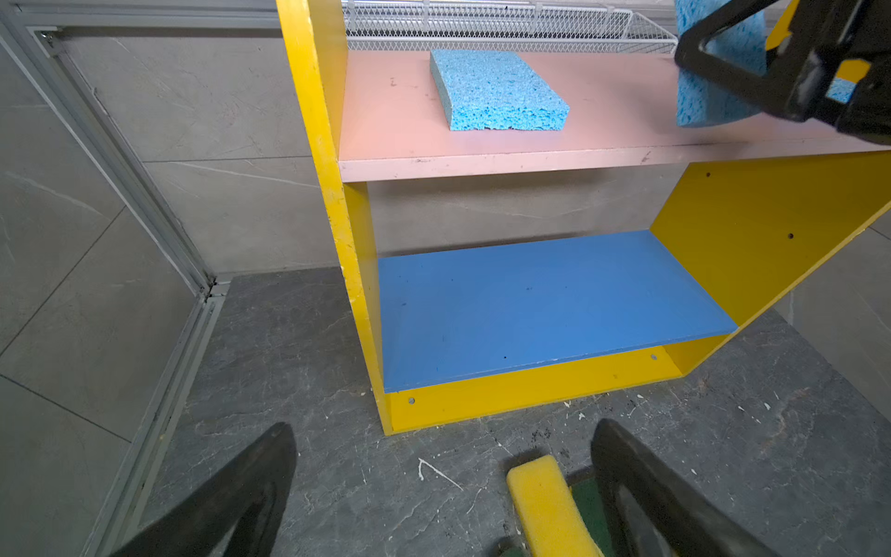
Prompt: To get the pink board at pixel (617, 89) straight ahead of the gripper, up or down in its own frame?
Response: up

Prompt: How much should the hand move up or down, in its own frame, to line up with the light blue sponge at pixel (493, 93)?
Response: up by 0.089 meters

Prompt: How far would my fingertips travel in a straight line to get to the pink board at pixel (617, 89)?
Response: 0.287 meters

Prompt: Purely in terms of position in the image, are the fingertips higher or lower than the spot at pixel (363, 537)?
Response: higher

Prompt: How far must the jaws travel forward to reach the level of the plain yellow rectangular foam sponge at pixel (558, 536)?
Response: 0.131 meters

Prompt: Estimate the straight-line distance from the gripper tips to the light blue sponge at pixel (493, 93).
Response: 0.190 meters

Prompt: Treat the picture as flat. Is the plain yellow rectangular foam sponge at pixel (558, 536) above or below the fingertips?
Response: below

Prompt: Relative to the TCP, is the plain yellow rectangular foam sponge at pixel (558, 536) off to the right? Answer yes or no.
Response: yes

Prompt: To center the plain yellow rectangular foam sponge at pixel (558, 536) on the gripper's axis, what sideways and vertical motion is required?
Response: right by 0.136 meters and down by 0.346 meters

